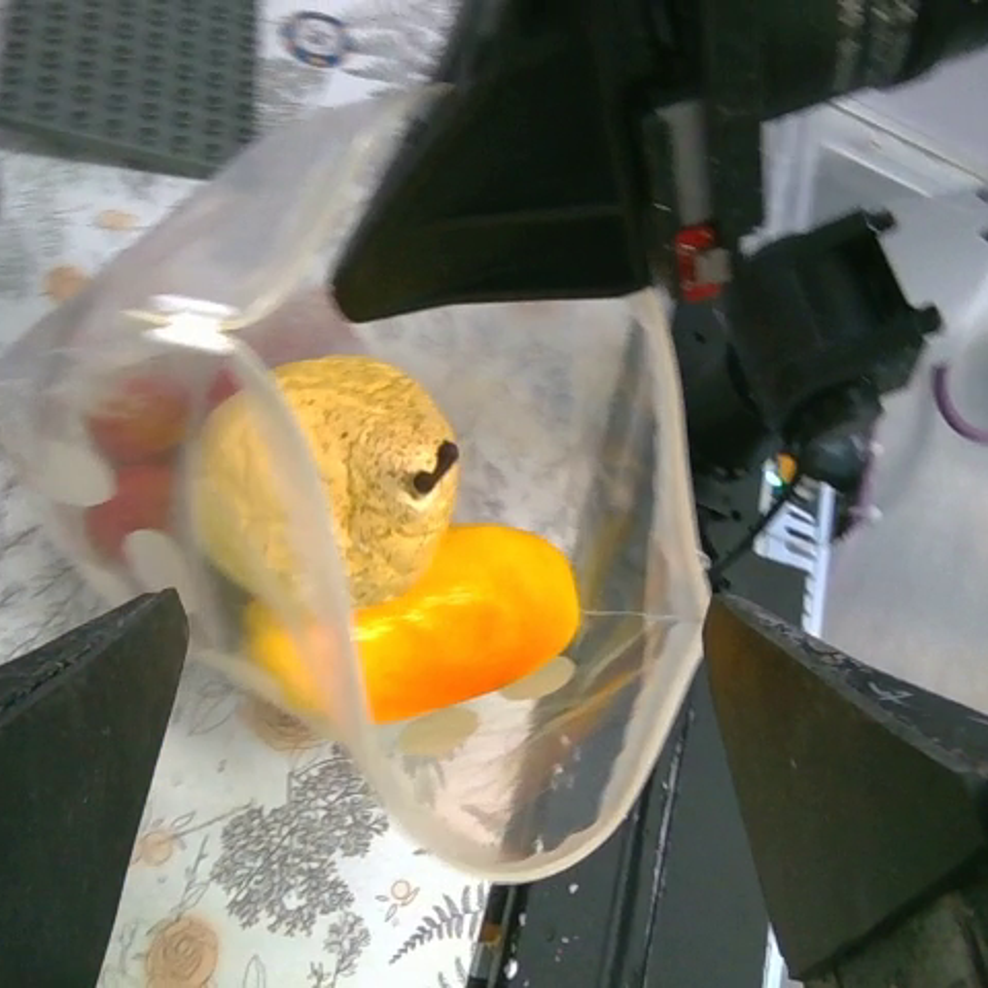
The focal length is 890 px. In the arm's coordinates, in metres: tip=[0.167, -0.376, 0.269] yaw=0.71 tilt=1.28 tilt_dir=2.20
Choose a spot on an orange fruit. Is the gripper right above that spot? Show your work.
Orange fruit: at (462, 618)
Where the gripper would land: (283, 770)
Error right in the image ≈ 0.035 m
Error up in the image ≈ 0.030 m
Image right, in the arm's axes = (cos(yaw), sin(yaw)) = (cos(0.71), sin(0.71)) = (0.758, 0.652)
Image up, in the arm's axes = (-sin(yaw), cos(yaw)) = (-0.652, 0.758)
Move = error right × image right + error up × image up = 0.035 × (0.758, 0.652) + 0.030 × (-0.652, 0.758) = (0.007, 0.046) m
Goal = tip + move = (0.167, -0.376) + (0.007, 0.046) = (0.174, -0.330) m
Length of the move = √(0.007² + 0.046²) = 0.047 m
Lined up (within 0.02 m)? 0.047 ≥ 0.02, so no
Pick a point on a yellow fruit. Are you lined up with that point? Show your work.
Yellow fruit: at (348, 482)
Where the gripper would land: (283, 770)
Error right in the image ≈ -0.008 m, ignoring height (the point only appears right of the landing spot because of the viewpoint)
Error up in the image ≈ 0.048 m
Image right, in the arm's axes = (cos(yaw), sin(yaw)) = (cos(0.71), sin(0.71)) = (0.758, 0.652)
Image up, in the arm's axes = (-sin(yaw), cos(yaw)) = (-0.652, 0.758)
Move = error right × image right + error up × image up = -0.008 × (0.758, 0.652) + 0.048 × (-0.652, 0.758) = (-0.037, 0.031) m
Goal = tip + move = (0.167, -0.376) + (-0.037, 0.031) = (0.130, -0.345) m
Length of the move = √((-0.037)² + 0.031²) = 0.048 m
Lined up (within 0.02 m)? 0.048 ≥ 0.02, so no
